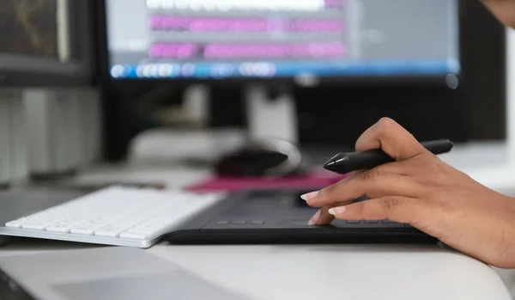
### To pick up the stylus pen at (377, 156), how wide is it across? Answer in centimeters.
1.5 cm

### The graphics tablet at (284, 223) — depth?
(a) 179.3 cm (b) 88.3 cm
(b)

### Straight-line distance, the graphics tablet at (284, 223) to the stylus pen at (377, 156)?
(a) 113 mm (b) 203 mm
(a)

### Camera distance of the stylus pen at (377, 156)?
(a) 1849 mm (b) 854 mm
(b)

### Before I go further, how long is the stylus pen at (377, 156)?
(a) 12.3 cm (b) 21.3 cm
(a)

